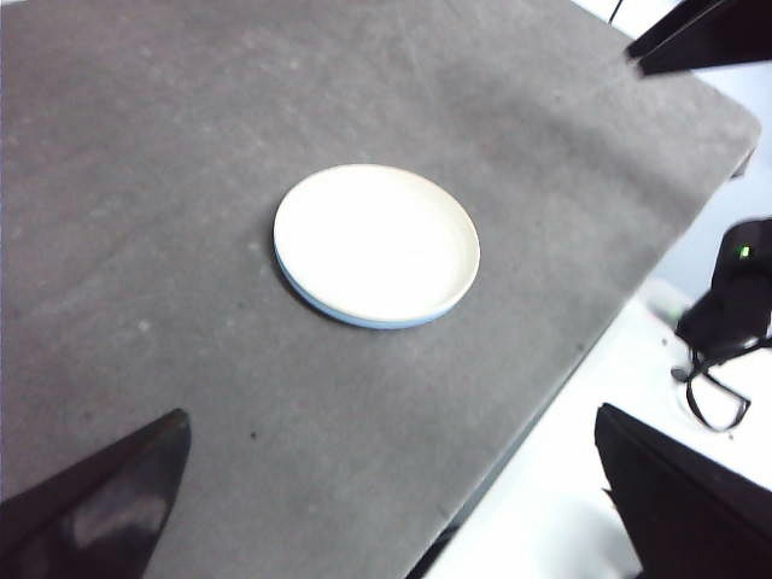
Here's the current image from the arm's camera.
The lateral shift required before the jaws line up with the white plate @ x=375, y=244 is 0.8 inches to the left.
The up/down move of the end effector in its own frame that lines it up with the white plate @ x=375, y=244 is 3.2 inches down.
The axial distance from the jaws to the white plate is 17.2 inches.
